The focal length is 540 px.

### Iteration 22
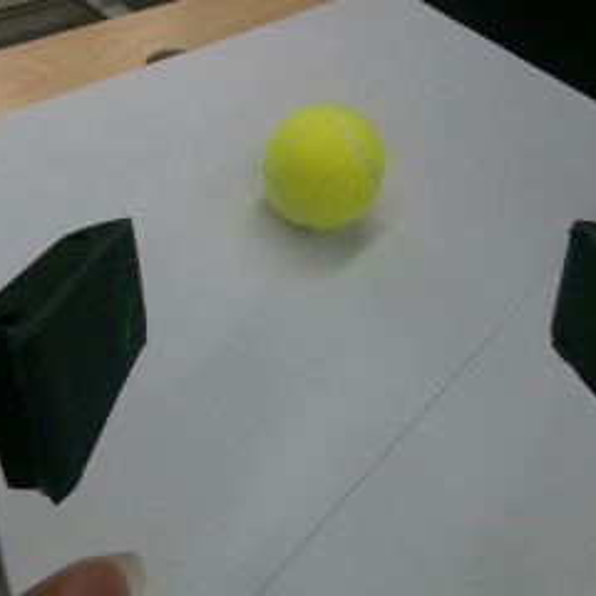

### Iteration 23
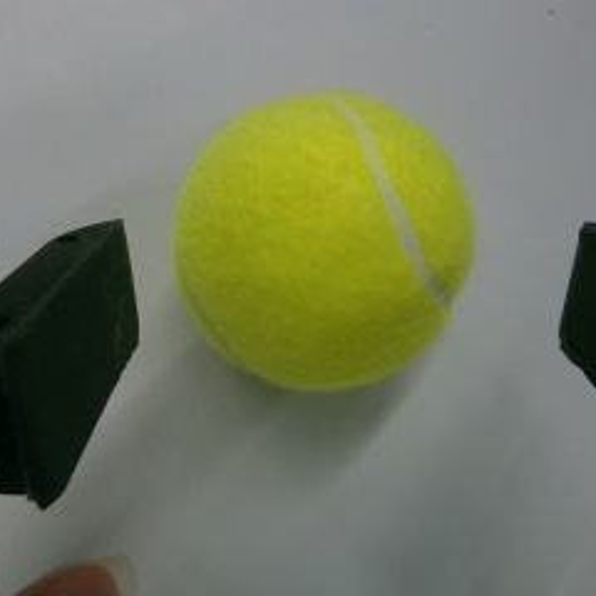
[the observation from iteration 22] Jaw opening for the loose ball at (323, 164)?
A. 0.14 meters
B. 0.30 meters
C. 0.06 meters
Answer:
C
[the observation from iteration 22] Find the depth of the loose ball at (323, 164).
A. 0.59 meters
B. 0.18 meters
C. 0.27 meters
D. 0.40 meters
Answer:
C
